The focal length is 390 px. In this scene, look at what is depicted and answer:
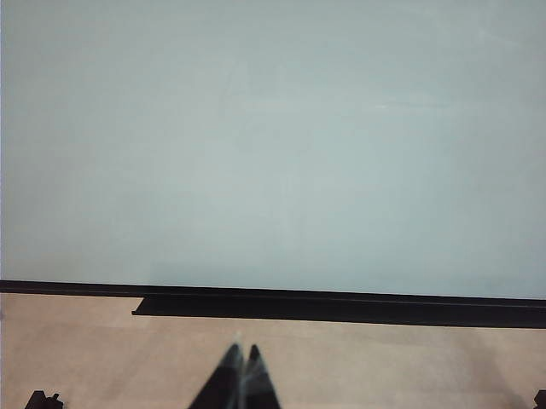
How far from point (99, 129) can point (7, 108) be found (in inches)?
5.02

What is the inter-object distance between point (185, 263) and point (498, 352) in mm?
479

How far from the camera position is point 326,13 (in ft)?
1.526

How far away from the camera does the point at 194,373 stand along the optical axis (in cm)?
49.9

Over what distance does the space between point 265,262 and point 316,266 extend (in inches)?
3.23

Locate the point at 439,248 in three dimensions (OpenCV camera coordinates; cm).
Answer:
(24.7, 6.7, 60.3)

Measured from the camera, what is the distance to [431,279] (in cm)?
63.0

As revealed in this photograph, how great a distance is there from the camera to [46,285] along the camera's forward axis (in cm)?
64.9

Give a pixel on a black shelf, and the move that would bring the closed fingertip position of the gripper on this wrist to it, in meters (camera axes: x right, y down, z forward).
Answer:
[341, 307], offset (0.105, 0.121, 0.511)

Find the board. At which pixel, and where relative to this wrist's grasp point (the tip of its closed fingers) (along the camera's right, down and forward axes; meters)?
[273,145], offset (0.000, -0.122, 0.445)

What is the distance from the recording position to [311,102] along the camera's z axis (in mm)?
512

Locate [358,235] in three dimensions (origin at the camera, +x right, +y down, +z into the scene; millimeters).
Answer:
(122, 47, 600)

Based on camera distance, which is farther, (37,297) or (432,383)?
(37,297)

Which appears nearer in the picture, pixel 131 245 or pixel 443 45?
pixel 443 45

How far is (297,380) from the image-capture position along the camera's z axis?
491mm

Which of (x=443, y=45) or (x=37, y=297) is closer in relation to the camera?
(x=443, y=45)

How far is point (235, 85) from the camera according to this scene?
0.507m

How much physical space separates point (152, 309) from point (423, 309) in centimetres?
41.9

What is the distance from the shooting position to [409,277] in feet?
2.068
